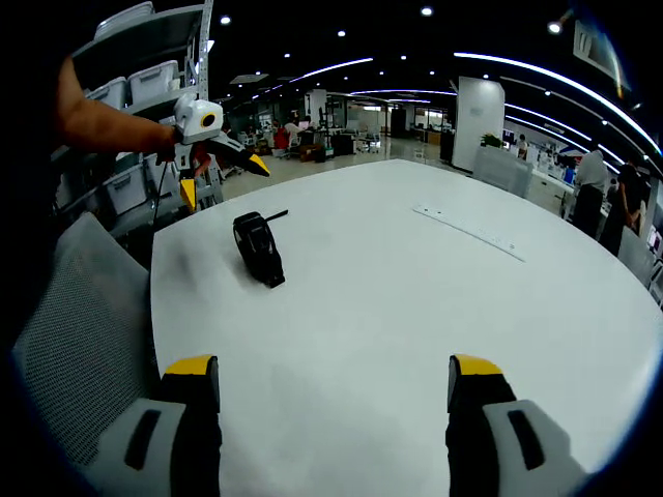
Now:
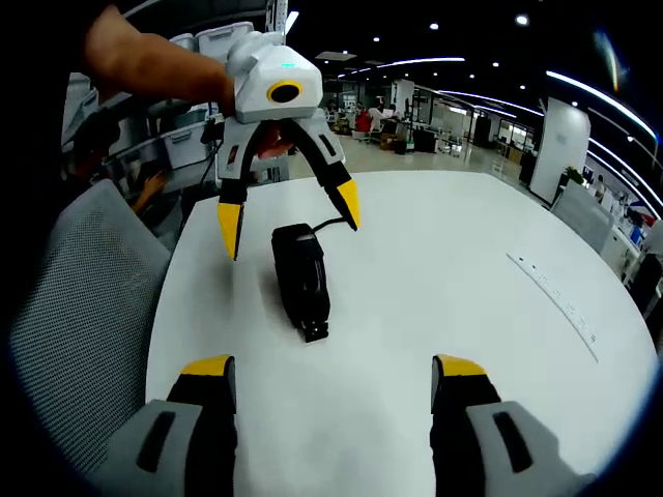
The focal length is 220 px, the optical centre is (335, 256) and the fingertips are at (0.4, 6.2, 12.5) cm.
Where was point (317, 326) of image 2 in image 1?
[277, 277]
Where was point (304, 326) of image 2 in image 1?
[269, 282]
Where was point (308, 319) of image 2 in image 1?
[270, 273]
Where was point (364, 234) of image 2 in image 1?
[304, 226]
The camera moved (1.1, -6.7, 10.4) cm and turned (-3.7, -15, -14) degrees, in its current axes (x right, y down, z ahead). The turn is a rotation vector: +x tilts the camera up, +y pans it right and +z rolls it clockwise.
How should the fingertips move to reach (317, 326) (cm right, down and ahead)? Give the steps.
Same point in image 1: (277, 277)
Lens distortion: small
Corrected for the turn = (277, 277) rotated by (3.7, 15, 14) degrees = (334, 255)
Parallax in y = 255 - 326 = -71 px
Pixels from centre = 255 - 256 = -1 px
Depth = (focal length * move down - pixels from centre * move ahead) / parallax = (220 * (-6.7) - (-1) * 10.4) / (-71) = (-1474 - (-10.4)) / (-71) = -1463.6 / (-71) = 20.6 cm
Right of the camera: about -1.7 cm
Down from the camera: about 6.8 cm
Offset = (right, down, depth) - fingertips = (-1.7, 6.8, 20.6) - (0.4, 6.2, 12.5) = (-2.1, 0.6, 8.1) cm
Between the fingers? no
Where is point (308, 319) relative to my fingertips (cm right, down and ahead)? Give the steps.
Same point in image 1: (270, 273)
Lens distortion: small
Corrected for the turn = (270, 273) rotated by (3.7, 15, 14) degrees = (329, 250)
Parallax in y = 250 - 319 = -69 px
Pixels from centre = 250 - 256 = -6 px
Depth = (focal length * move down - pixels from centre * move ahead) / parallax = (220 * (-6.7) - (-6) * 10.4) / (-69) = (-1474 - (-62.4)) / (-69) = -1411.6 / (-69) = 20.5 cm
Right of the camera: about -2.6 cm
Down from the camera: about 6.1 cm
Offset = (right, down, depth) - fingertips = (-2.6, 6.1, 20.5) - (0.4, 6.2, 12.5) = (-3.0, -0.1, 8.0) cm
Between the fingers? no
